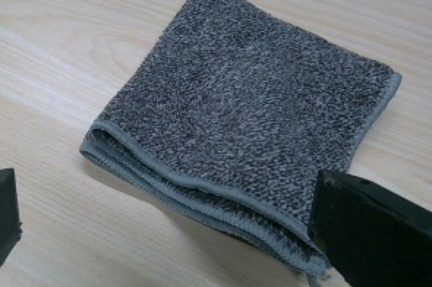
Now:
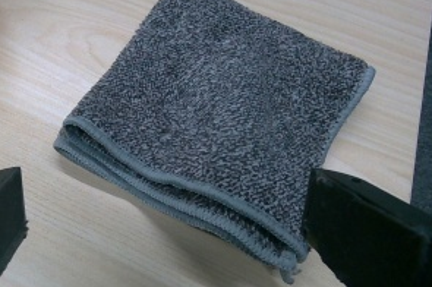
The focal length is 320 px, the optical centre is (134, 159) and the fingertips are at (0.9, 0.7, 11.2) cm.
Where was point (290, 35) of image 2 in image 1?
[313, 41]
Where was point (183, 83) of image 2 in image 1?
[206, 89]
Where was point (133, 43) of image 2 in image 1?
[157, 49]
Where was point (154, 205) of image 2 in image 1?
[180, 209]
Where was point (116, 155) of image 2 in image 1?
[142, 160]
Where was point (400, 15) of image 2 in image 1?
[424, 20]
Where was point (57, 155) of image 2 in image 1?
[83, 159]
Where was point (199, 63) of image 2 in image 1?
[223, 69]
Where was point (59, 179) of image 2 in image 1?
[84, 182]
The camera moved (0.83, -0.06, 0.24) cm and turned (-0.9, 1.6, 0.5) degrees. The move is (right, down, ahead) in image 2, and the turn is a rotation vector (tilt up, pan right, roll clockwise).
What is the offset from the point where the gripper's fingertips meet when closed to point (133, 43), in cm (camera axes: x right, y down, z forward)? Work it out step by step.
Match in image 1: (157, 49)
Lens distortion: small
With the camera's turn undone = (157, 49) rotated by (0.9, -1.6, -0.5) degrees = (147, 43)
Parallax in x = 147 - 133 = 14 px
Pixels from centre = 147 - 134 = 13 px
Depth = (focal length * move right - pixels from centre * move ahead) / parallax = (320 * 0.83 - 13 * 0.24) / 14 = (265.6 - 3.12) / 14 = 262.48 / 14 = 18.7 cm
Right of the camera = (x - centre x) * depth / focal length = (133 - 134) * 18.7 / 320 = -0.1 cm
Down from the camera = (y - centre y) * depth / focal length = (43 - 159) * 18.7 / 320 = -6.8 cm
Offset = (right, down, depth) - fingertips = (-0.1, -6.8, 18.7) - (0.9, 0.7, 11.2) = (-1.0, -7.5, 7.5) cm
Between the fingers? no
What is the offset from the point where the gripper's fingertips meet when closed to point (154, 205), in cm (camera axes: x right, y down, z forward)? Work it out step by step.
Match in image 1: (180, 209)
Lens distortion: small
With the camera's turn undone = (180, 209) rotated by (0.9, -1.6, -0.5) degrees = (171, 203)
Parallax in x = 171 - 154 = 17 px
Pixels from centre = 171 - 134 = 37 px
Depth = (focal length * move right - pixels from centre * move ahead) / parallax = (320 * 0.83 - 37 * 0.24) / 17 = (265.6 - 8.88) / 17 = 256.72 / 17 = 15.1 cm
Right of the camera = (x - centre x) * depth / focal length = (154 - 134) * 15.1 / 320 = 0.9 cm
Down from the camera = (y - centre y) * depth / focal length = (205 - 159) * 15.1 / 320 = 2.2 cm
Offset = (right, down, depth) - fingertips = (0.9, 2.2, 15.1) - (0.9, 0.7, 11.2) = (0.0, 1.5, 3.9) cm
Between the fingers? no
